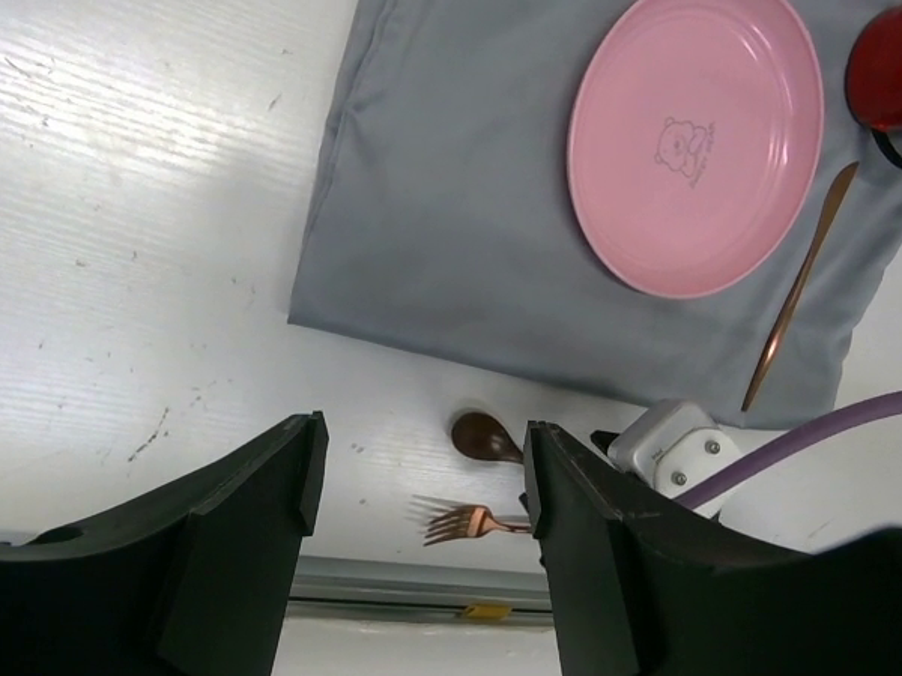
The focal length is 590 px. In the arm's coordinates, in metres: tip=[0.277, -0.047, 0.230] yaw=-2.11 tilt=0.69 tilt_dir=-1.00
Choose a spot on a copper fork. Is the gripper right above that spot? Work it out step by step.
Copper fork: at (469, 522)
Spot straight below the gripper: (310, 302)
Offset right in the image: about 0.107 m
Offset up in the image: about -0.171 m
Image right, in the arm's axes = (cos(yaw), sin(yaw)) = (cos(-2.11), sin(-2.11)) = (-0.513, -0.858)
Image up, in the arm's axes = (-sin(yaw), cos(yaw)) = (0.858, -0.513)
Move = offset right * image right + offset up * image up = 0.107 * (-0.513, -0.858) + (-0.171) * (0.858, -0.513) = (-0.202, -0.004) m
New position = tip + move = (0.277, -0.047) + (-0.202, -0.004) = (0.075, -0.051) m
Distance to move = sqrt((-0.202)^2 + (-0.004)^2) = 0.202 m
Lined up (within 0.02 m)? 0.202 >= 0.02, so no
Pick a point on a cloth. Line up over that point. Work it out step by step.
Cloth: at (447, 248)
Spot straight below the gripper: (310, 302)
Offset right in the image: about 0.085 m
Offset up in the image: about 0.028 m
Image right, in the arm's axes = (cos(yaw), sin(yaw)) = (cos(-2.11), sin(-2.11)) = (-0.513, -0.858)
Image up, in the arm's axes = (-sin(yaw), cos(yaw)) = (0.858, -0.513)
Move = offset right * image right + offset up * image up = 0.085 * (-0.513, -0.858) + 0.028 * (0.858, -0.513) = (-0.020, -0.087) m
New position = tip + move = (0.277, -0.047) + (-0.020, -0.087) = (0.257, -0.134) m
Distance to move = sqrt((-0.020)^2 + (-0.087)^2) = 0.089 m
Lined up before moving (within 0.02 m)? 0.089 >= 0.02, so no
